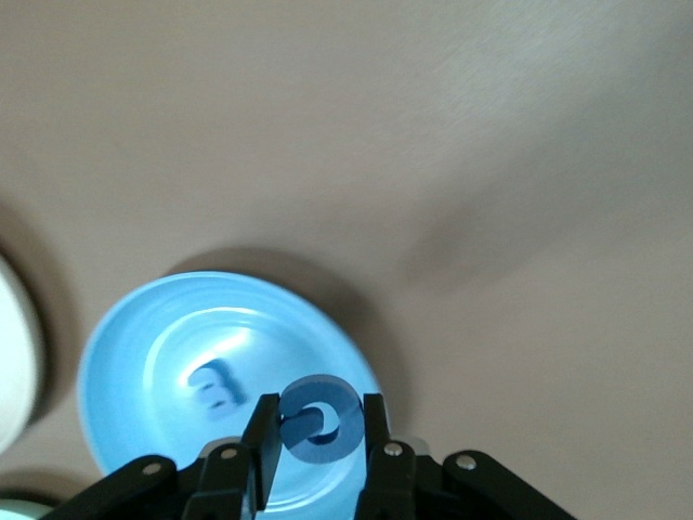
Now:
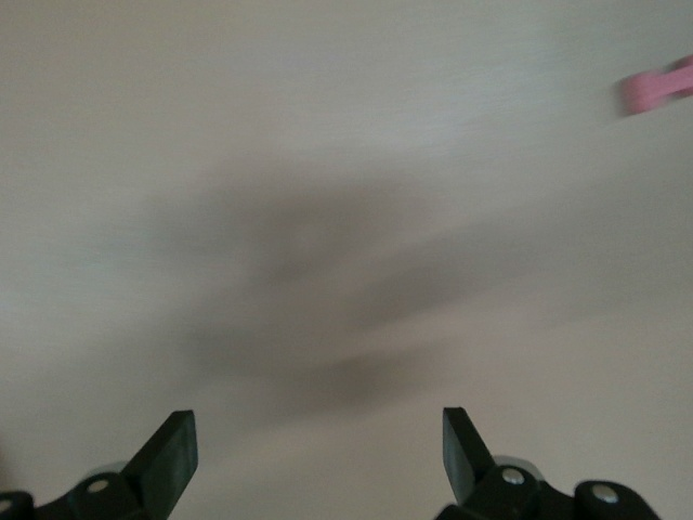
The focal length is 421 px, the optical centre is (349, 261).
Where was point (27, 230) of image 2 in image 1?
[310, 69]
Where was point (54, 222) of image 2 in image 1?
[336, 52]
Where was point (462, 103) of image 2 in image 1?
out of view
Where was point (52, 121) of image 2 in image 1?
out of view
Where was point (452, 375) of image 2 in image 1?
out of view
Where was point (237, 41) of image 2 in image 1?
out of view
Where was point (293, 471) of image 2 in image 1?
[627, 258]
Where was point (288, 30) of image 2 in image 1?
out of view
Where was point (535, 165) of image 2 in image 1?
out of view
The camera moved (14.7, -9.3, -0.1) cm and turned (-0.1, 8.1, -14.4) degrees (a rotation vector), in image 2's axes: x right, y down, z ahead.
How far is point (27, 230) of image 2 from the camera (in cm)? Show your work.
Match in image 1: (310, 69)
Lens distortion: small
Without the rotation = (310, 69) rotated by (0.1, -8.1, 14.4) degrees = (300, 54)
Parallax in x = 300 - 27 = 273 px
Pixels from centre = 300 - 349 = -49 px
Depth = (focal length * move right - pixels from centre * move ahead) / parallax = (421 * 14.7 - (-49) * (-0.1)) / 273 = (6188.7 - 4.9) / 273 = 6183.8 / 273 = 22.7 cm
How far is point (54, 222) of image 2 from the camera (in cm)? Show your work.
Match in image 1: (336, 52)
Lens distortion: small
Without the rotation = (336, 52) rotated by (0.1, -8.1, 14.4) degrees = (330, 46)
Parallax in x = 330 - 54 = 276 px
Pixels from centre = 330 - 349 = -19 px
Depth = (focal length * move right - pixels from centre * move ahead) / parallax = (421 * 14.7 - (-19) * (-0.1)) / 276 = (6188.7 - 1.9) / 276 = 6186.8 / 276 = 22.4 cm
